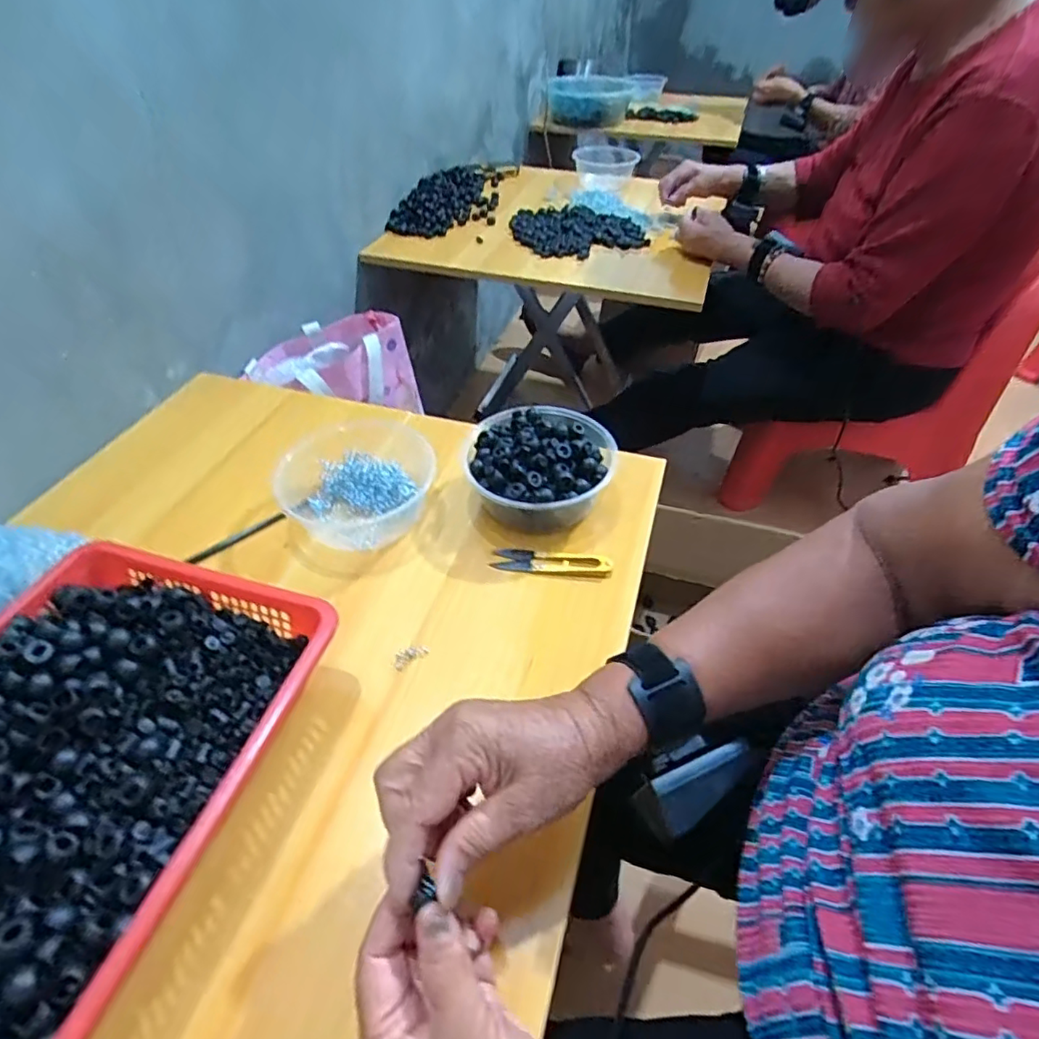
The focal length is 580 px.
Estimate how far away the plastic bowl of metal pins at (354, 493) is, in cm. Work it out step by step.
Edges: (272, 481), (433, 481)
Actual size ≈ 15.6 cm
Size in the image = 433 − 272 = 161 px
Depth = focal length × actual size ÷ size in the image = 580 × 15.6 ÷ 161 = 56.2 cm
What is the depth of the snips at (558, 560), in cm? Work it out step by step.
Edges: (494, 558), (612, 568)
Actual size ≈ 10.5 cm
Size in the image = √((612 − 494)² + (568 − 558)²) = 118 px
Depth = focal length × actual size ÷ size in the image = 580 × 10.5 ÷ 118 = 51.6 cm
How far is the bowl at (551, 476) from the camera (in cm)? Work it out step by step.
Edges: (463, 465), (614, 465)
Actual size ≈ 14.4 cm
Size in the image = 614 − 463 = 151 px
Depth = focal length × actual size ÷ size in the image = 580 × 14.4 ÷ 151 = 55.3 cm
